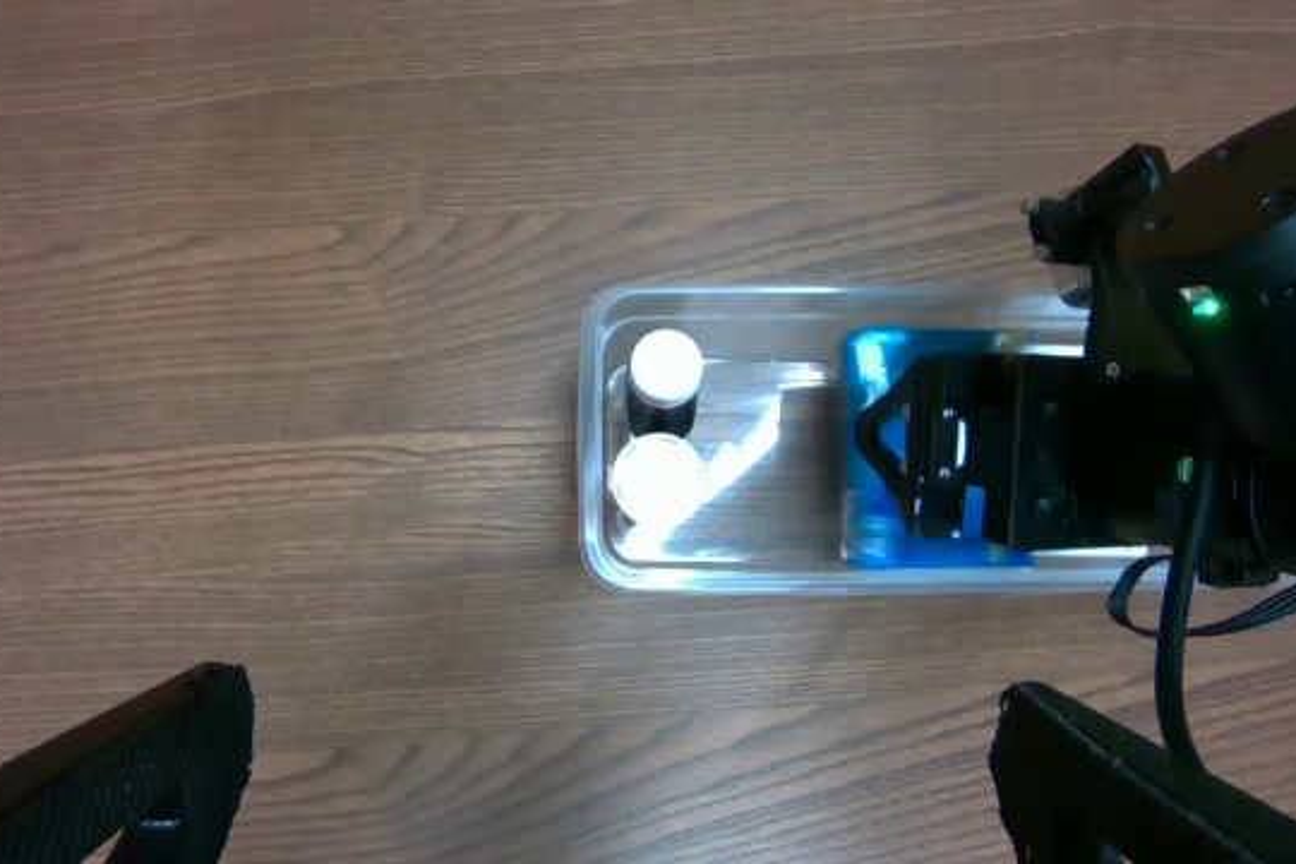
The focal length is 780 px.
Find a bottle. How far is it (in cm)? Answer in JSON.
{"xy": [668, 356], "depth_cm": 31.6}
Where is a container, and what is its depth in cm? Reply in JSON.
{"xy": [752, 543], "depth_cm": 42.2}
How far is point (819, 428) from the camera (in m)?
0.434
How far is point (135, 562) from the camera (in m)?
0.407
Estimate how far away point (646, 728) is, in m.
0.405
